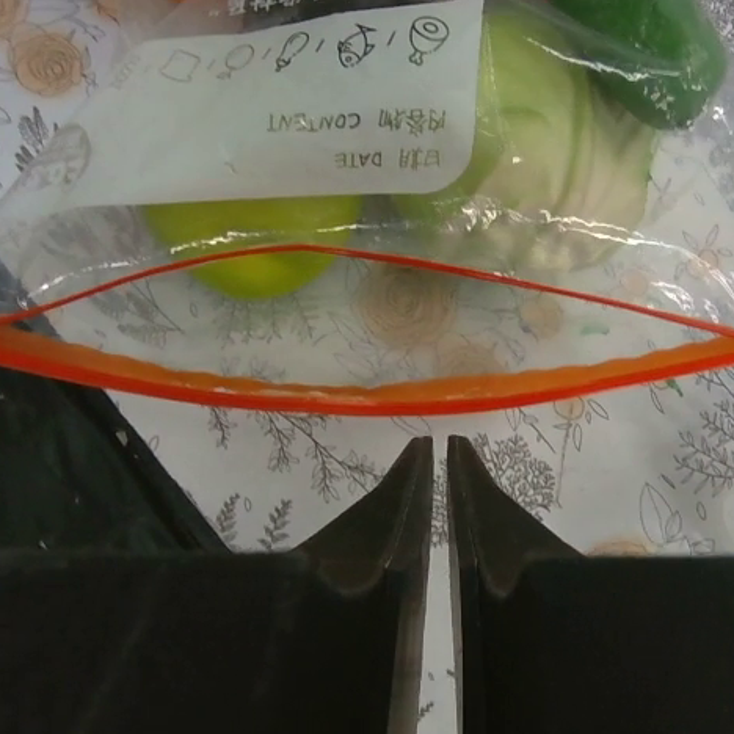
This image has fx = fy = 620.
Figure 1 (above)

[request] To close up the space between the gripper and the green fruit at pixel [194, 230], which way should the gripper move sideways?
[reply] left
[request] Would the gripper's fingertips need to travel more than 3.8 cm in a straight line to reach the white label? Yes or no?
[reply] yes
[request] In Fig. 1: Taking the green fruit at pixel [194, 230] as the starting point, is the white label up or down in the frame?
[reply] up
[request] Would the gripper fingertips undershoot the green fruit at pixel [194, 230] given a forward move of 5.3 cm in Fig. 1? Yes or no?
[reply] yes
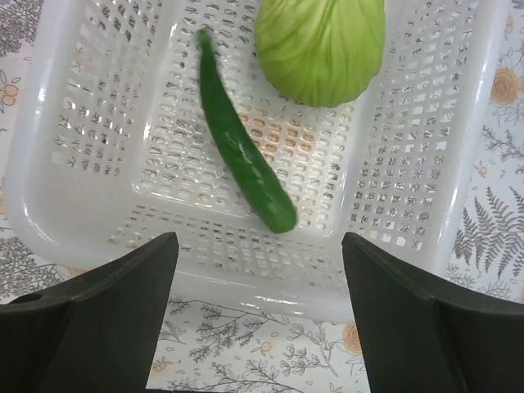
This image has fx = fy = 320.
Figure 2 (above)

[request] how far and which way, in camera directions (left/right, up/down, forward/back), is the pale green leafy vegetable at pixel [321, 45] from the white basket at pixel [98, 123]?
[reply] right: 14.6 cm, up: 5.2 cm and forward: 0.2 cm
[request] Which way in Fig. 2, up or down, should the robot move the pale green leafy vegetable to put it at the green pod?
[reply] down
